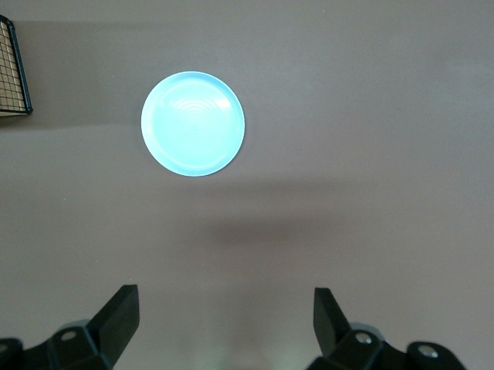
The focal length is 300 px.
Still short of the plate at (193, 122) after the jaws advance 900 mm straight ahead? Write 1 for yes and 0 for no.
0
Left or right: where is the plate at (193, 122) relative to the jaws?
Looks like left.
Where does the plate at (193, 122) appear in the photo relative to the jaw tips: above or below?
The plate at (193, 122) appears above the jaw tips in the photo.
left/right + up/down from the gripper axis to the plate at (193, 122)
Move the gripper 87 mm to the left and 130 mm up.
